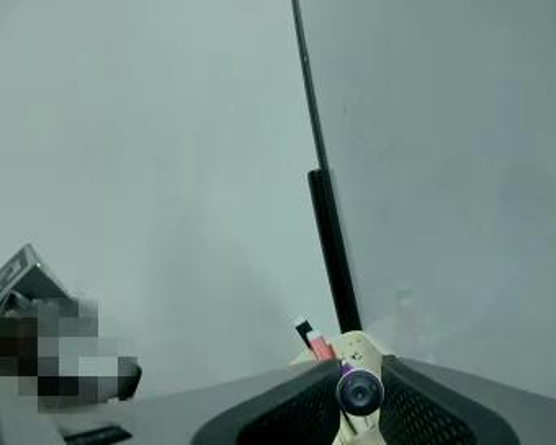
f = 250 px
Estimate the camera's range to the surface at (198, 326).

648 mm

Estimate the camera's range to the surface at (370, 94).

118 mm

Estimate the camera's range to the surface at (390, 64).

94 mm

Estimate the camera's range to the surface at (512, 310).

49 mm

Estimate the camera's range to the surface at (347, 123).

158 mm

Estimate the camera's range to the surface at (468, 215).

64 mm

